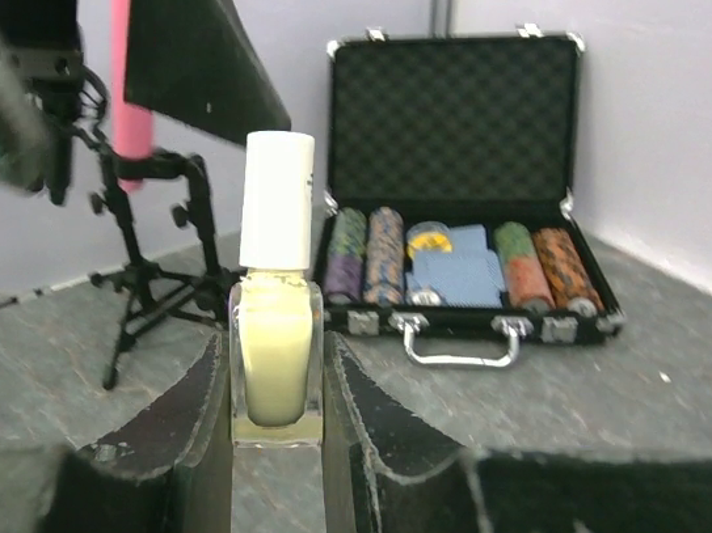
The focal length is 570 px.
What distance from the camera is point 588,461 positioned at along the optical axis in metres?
0.037

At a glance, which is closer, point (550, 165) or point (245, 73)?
point (245, 73)

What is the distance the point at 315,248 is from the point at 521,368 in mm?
294

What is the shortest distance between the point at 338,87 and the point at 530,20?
0.849ft

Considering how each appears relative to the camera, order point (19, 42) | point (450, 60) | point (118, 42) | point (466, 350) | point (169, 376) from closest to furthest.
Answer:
point (19, 42), point (118, 42), point (169, 376), point (466, 350), point (450, 60)

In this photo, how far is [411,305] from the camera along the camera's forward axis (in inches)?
21.90

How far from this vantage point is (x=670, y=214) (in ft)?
2.241

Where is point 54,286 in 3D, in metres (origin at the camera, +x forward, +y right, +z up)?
(0.720, -0.406, -0.026)

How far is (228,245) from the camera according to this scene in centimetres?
73.3

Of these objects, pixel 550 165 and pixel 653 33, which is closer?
pixel 653 33

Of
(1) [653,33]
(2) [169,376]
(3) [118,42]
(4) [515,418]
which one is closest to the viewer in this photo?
(3) [118,42]

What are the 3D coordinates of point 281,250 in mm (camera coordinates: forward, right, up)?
(125, -17, 3)

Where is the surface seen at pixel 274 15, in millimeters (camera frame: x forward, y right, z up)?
(725, -105, 323)

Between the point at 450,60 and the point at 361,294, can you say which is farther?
the point at 450,60

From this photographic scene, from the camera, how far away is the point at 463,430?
48.2 centimetres

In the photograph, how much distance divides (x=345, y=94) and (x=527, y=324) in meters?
0.362

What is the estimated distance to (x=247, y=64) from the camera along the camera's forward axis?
18.6cm

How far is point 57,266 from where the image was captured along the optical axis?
28.26 inches

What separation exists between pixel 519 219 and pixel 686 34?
0.791 feet

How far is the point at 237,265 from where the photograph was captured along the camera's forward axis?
0.695 metres

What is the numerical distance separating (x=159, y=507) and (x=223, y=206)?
31.31 inches

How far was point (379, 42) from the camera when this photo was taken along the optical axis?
70.3cm

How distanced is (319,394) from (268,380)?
0.012 metres
